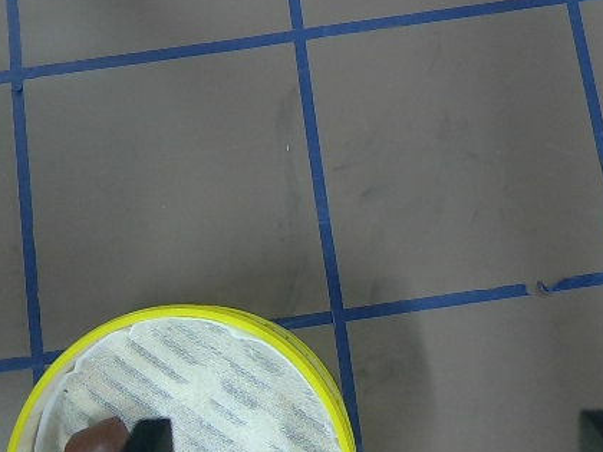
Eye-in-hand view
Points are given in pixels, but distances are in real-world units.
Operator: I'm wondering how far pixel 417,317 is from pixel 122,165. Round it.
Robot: around 11 inches
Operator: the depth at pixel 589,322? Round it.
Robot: around 21 inches
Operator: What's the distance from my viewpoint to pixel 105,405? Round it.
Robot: around 18 inches
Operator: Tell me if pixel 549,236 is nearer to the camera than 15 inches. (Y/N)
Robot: N
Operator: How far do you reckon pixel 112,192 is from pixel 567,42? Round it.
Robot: around 16 inches
